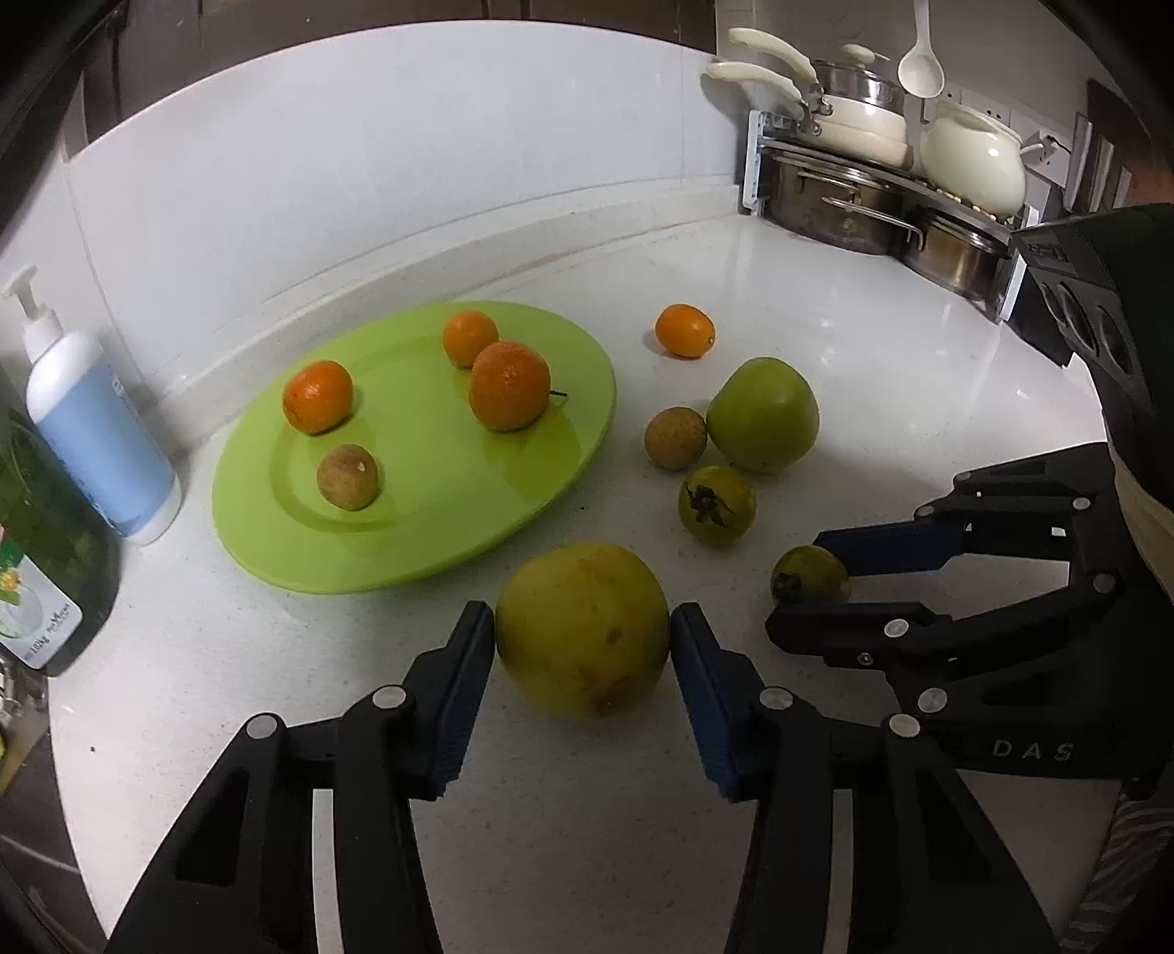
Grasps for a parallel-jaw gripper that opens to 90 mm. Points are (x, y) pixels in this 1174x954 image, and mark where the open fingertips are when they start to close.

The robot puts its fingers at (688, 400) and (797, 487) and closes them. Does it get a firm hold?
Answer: Yes

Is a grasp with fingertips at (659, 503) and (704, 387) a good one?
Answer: No

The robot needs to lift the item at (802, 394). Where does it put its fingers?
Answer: [[688, 400], [797, 486]]

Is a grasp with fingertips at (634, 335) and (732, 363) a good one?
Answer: Yes

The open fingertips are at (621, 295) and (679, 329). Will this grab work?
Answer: No

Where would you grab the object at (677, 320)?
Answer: [[652, 323], [723, 368]]

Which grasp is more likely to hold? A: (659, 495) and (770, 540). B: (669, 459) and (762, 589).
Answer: A

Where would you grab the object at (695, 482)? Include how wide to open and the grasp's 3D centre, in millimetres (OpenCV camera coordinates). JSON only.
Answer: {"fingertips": [[650, 503], [774, 539]], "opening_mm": 51, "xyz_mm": [50, 9, 168]}

